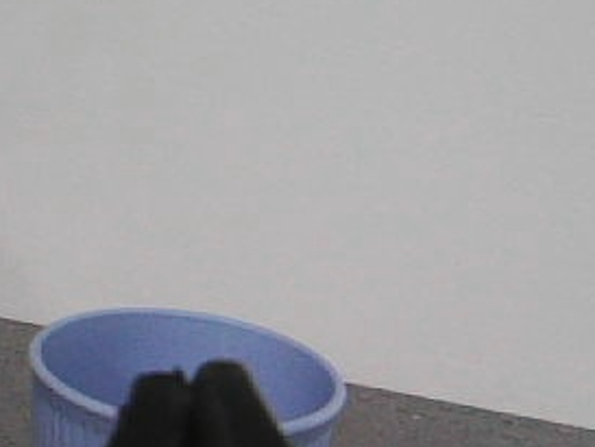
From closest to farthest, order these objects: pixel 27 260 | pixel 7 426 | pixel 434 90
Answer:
pixel 7 426, pixel 434 90, pixel 27 260

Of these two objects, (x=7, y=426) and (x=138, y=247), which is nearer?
(x=7, y=426)

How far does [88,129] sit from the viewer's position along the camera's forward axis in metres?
0.57

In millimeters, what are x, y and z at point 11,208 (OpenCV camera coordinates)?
(-159, -8, 585)

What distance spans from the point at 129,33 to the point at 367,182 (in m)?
0.15

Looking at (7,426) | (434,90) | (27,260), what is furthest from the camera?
(27,260)

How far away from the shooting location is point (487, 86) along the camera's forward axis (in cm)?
55.1

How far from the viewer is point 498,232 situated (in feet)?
1.86

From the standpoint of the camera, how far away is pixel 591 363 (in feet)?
1.89

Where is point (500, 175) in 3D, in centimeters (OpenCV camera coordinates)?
(10.3, -2.5, 56.0)

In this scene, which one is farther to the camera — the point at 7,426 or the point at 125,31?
the point at 125,31

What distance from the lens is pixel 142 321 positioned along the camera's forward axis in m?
0.32

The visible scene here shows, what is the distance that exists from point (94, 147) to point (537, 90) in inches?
9.20

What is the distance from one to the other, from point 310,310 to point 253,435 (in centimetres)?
49.0

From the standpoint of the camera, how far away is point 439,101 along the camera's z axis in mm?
555

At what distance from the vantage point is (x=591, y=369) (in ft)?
1.89

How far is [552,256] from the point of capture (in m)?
0.57

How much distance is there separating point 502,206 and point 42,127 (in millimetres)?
249

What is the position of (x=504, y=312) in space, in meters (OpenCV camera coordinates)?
(0.107, 0.046, 0.575)

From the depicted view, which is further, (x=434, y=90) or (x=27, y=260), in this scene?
(x=27, y=260)

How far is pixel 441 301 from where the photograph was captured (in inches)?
22.71

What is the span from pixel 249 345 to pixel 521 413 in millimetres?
300

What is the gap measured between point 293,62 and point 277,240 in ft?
0.32
